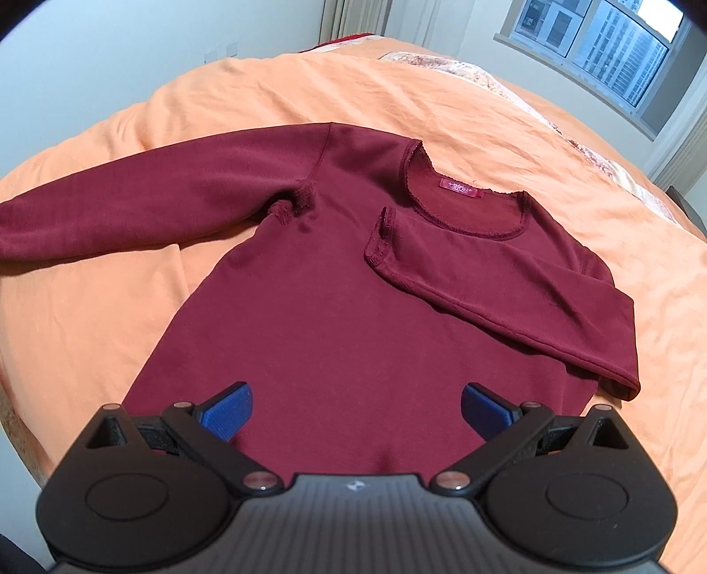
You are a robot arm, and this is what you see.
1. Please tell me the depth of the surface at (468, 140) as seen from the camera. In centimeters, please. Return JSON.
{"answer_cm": 42.5}
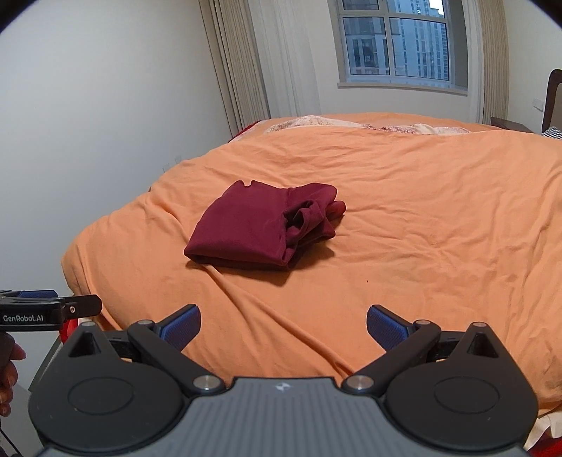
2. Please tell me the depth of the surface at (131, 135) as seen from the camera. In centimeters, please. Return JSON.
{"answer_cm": 163.7}
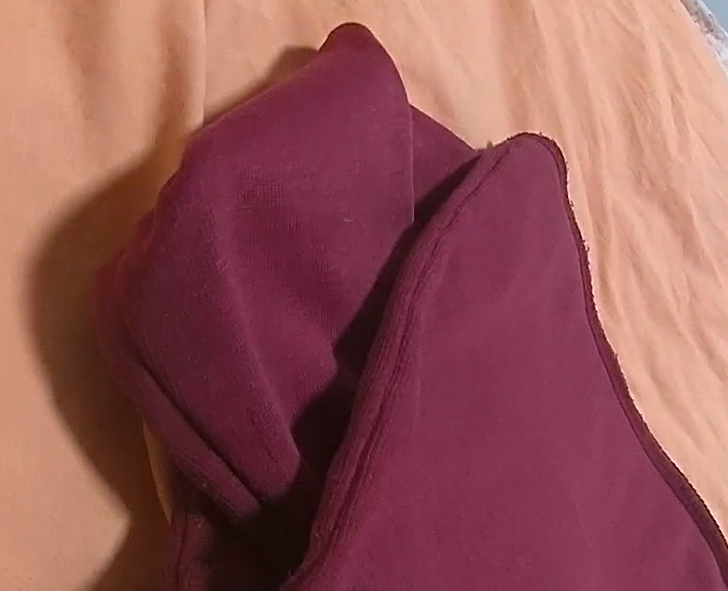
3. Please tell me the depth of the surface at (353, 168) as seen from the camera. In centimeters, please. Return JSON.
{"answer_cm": 18.2}
